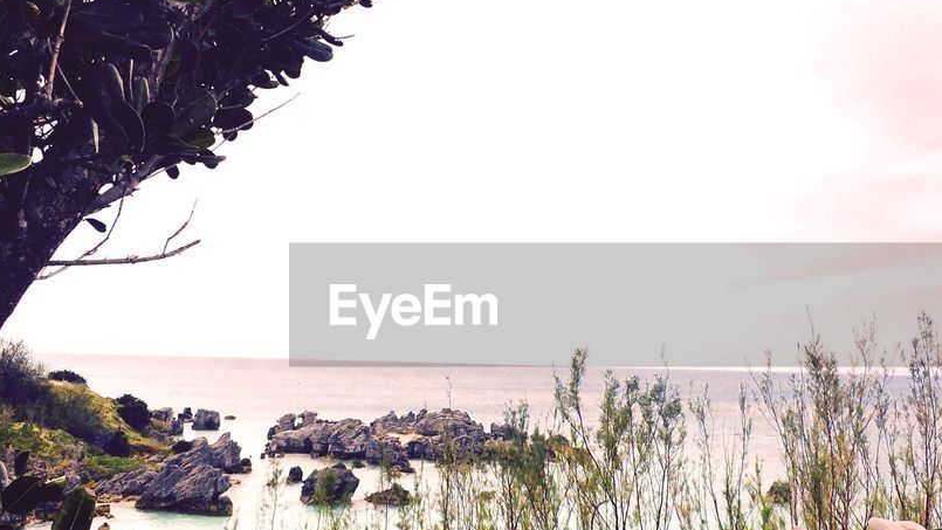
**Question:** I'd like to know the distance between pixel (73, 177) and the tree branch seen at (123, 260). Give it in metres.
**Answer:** 0.19

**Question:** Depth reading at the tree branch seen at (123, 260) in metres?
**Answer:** 1.44

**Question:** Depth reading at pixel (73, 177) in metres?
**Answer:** 1.29

